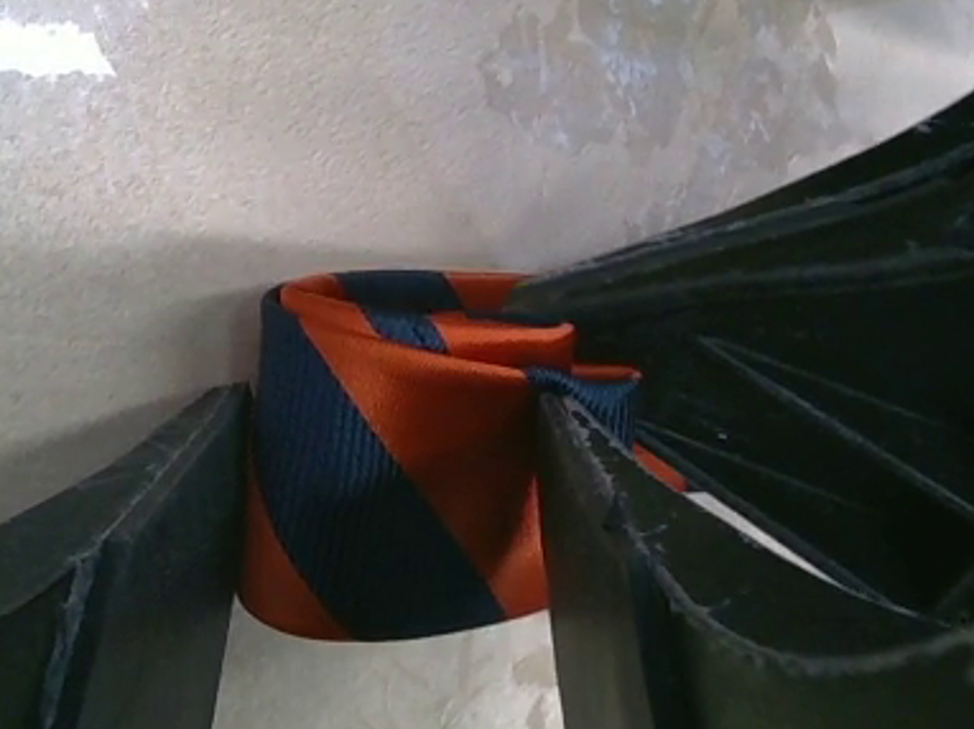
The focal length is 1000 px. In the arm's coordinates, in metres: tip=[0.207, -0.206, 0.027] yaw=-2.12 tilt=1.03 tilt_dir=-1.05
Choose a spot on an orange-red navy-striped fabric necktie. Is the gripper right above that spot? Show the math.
Orange-red navy-striped fabric necktie: at (393, 483)
Where the gripper would land: (392, 419)
Offset right in the image ≈ -0.009 m
Offset up in the image ≈ -0.006 m
Image right, in the arm's axes = (cos(yaw), sin(yaw)) = (cos(-2.12), sin(-2.12)) = (-0.522, -0.853)
Image up, in the arm's axes = (-sin(yaw), cos(yaw)) = (0.853, -0.522)
Move = offset right × image right + offset up × image up = -0.009 × (-0.522, -0.853) + (-0.006) × (0.853, -0.522) = (0.000, 0.011) m
New position = tip + move = (0.207, -0.206) + (0.000, 0.011) = (0.207, -0.195) m
Distance to move = √(0.000² + 0.011²) = 0.011 m
Lined up (within 0.02 m)? 0.011 < 0.02, so yes
